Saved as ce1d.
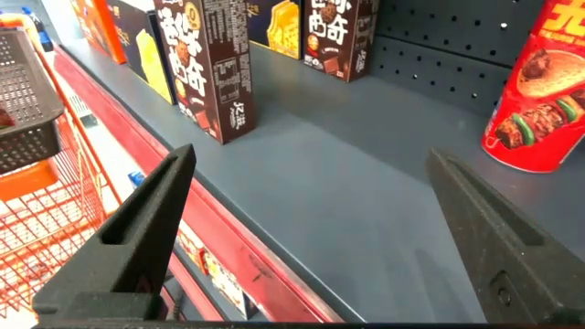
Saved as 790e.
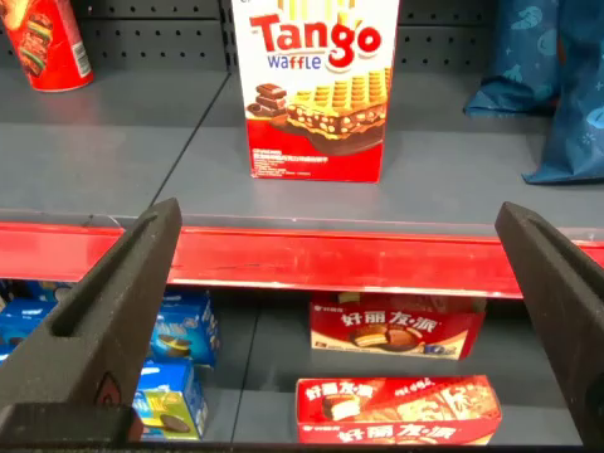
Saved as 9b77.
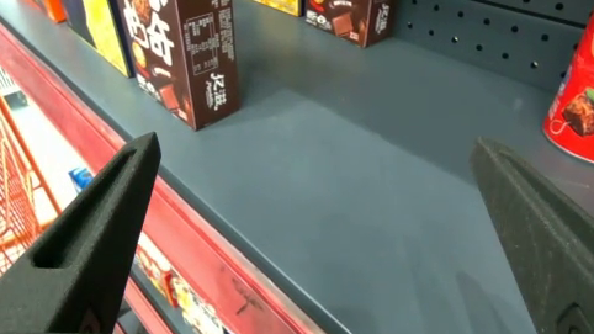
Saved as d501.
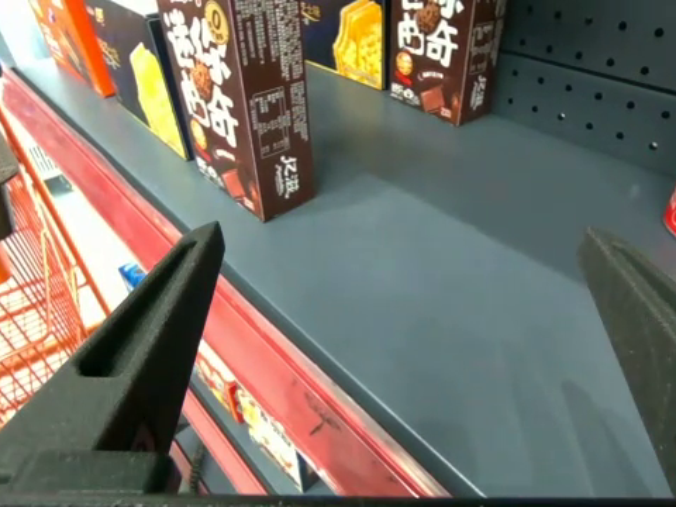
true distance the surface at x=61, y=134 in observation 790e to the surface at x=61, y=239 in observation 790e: 159 mm
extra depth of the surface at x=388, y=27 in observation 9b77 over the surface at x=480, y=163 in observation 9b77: 303 mm
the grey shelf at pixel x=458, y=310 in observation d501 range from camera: 245 mm
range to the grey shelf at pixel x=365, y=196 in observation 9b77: 259 mm
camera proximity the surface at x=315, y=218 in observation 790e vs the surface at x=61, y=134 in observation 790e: The surface at x=315, y=218 in observation 790e
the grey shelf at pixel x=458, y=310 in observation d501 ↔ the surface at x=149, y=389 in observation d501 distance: 190 mm
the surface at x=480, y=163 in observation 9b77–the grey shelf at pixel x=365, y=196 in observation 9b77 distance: 142 mm
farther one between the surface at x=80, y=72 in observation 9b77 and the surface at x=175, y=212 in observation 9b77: The surface at x=80, y=72 in observation 9b77
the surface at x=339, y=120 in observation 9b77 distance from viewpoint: 320 mm
